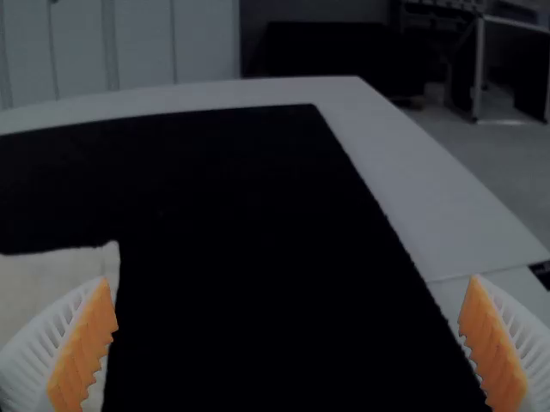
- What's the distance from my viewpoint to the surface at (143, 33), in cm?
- Approximately 310.6 centimetres
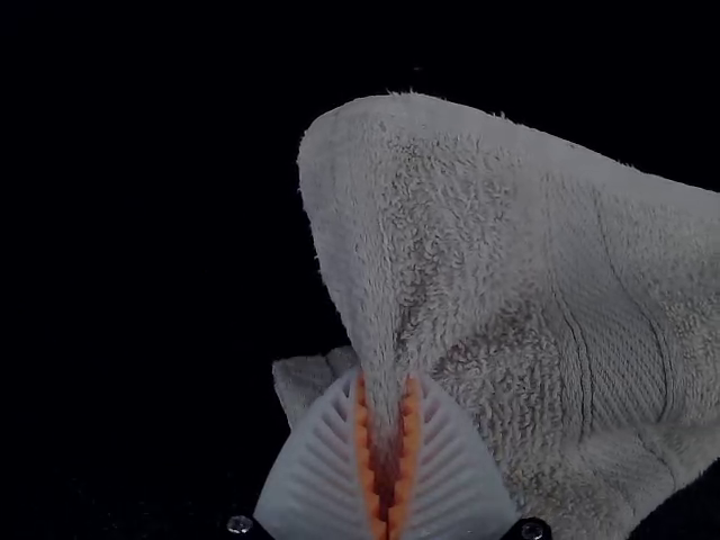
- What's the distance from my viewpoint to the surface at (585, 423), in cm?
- Approximately 14.7 centimetres
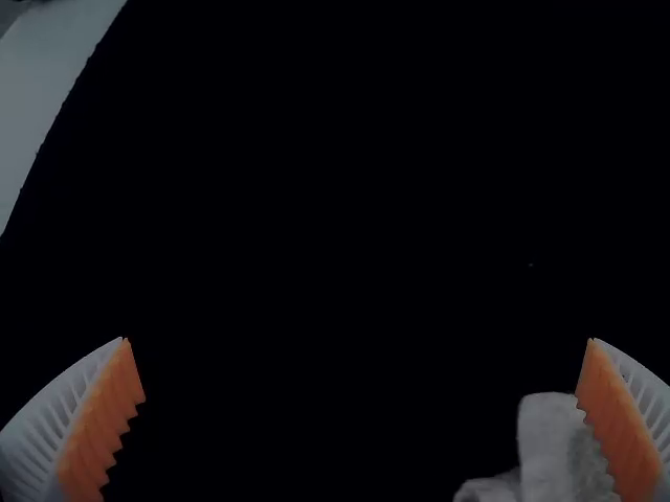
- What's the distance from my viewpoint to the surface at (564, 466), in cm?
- Approximately 18.9 centimetres
